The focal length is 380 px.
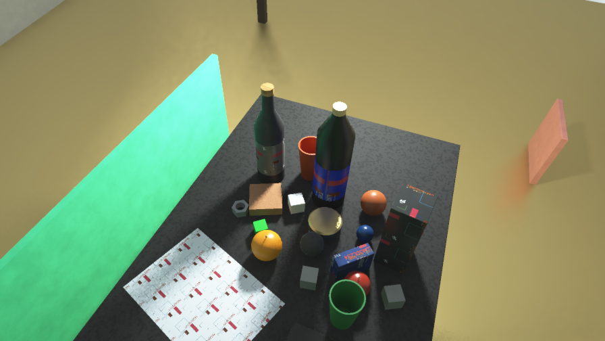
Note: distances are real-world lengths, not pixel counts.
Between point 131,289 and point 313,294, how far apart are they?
1.330ft

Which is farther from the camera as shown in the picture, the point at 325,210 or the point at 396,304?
the point at 325,210

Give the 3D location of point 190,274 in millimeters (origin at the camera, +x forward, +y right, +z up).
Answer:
(879, -257, -238)

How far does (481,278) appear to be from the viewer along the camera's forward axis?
188.4 centimetres

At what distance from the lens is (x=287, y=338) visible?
30.78 inches

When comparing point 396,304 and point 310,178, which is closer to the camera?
point 396,304

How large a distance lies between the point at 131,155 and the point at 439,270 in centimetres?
84.7

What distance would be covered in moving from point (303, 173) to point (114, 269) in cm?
61.9

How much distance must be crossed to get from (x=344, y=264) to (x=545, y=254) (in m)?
1.661

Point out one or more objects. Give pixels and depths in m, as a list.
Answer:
- cube (296,203): 0.980 m
- box (352,261): 0.836 m

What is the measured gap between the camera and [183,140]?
1.267 metres

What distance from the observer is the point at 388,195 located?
1.053 meters

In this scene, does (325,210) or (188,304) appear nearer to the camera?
(188,304)

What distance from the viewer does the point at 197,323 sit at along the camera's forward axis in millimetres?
805

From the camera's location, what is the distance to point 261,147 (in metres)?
0.965

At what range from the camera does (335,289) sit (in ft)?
2.543

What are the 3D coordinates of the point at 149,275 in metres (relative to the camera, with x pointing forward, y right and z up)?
(0.874, -0.349, -0.240)

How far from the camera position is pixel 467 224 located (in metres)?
2.099
